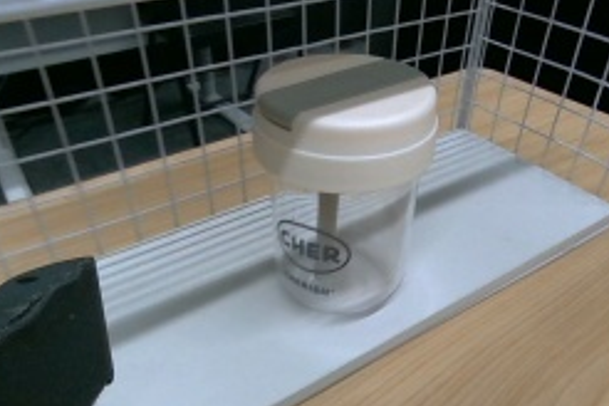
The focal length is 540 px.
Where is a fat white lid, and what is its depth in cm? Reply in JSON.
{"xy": [347, 107], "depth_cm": 21.4}
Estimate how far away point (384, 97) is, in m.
0.221
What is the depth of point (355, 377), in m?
0.277
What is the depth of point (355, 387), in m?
0.272
